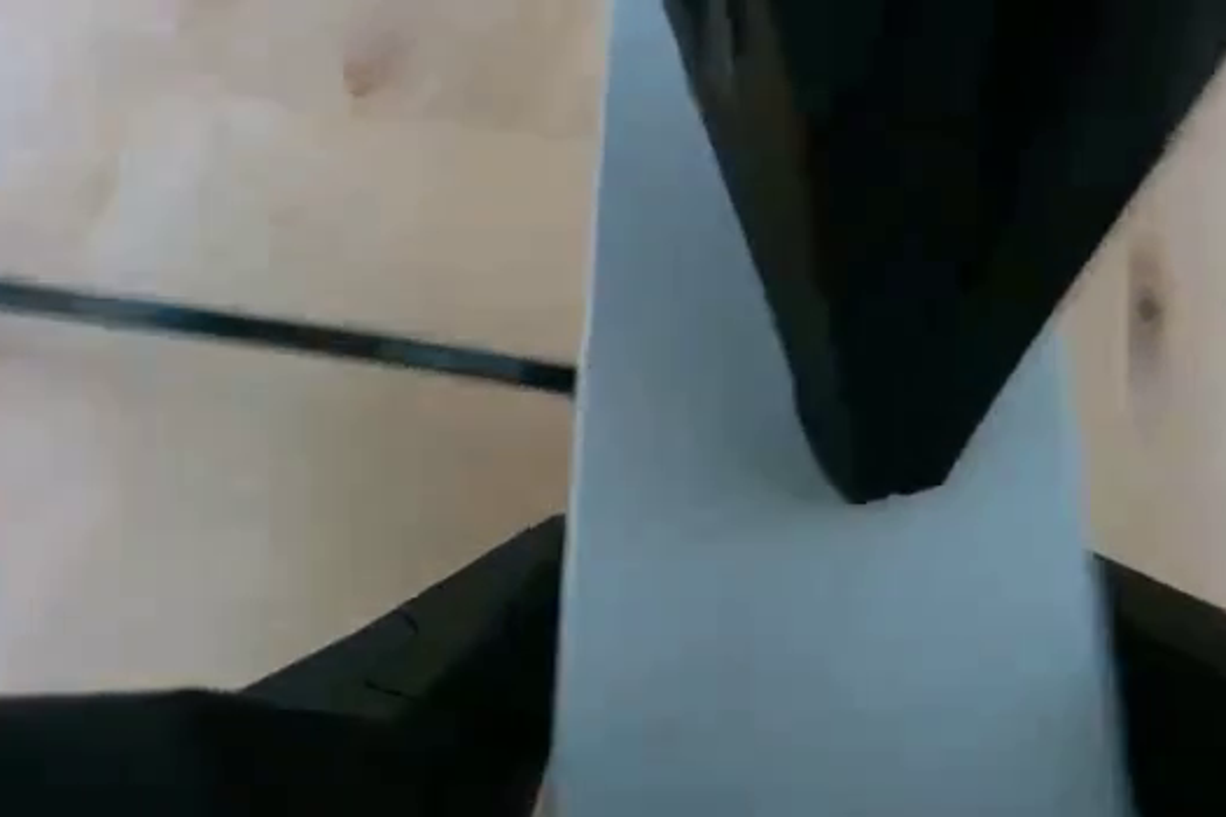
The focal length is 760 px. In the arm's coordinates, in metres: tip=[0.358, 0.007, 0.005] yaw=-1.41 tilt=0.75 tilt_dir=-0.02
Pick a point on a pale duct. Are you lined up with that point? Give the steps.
Pale duct: pixel (788, 631)
Spot straight below the gripper: (793, 558)
Offset right in the picture ≈ -0.011 m
Offset up in the picture ≈ -0.015 m
Picture right, in the arm's axes = (cos(yaw), sin(yaw)) = (cos(-1.41), sin(-1.41)) = (0.160, -0.987)
Picture up, in the arm's axes = (-sin(yaw), cos(yaw)) = (0.987, 0.160)
Move = offset right * picture right + offset up * picture up = -0.011 * (0.160, -0.987) + (-0.015) * (0.987, 0.160) = (-0.017, 0.008) m
New position = tip + move = (0.358, 0.007) + (-0.017, 0.008) = (0.341, 0.015) m
Distance to move = sqrt((-0.017)^2 + 0.008^2) = 0.019 m
Lined up (within 0.02 m)? 0.019 < 0.02, so yes
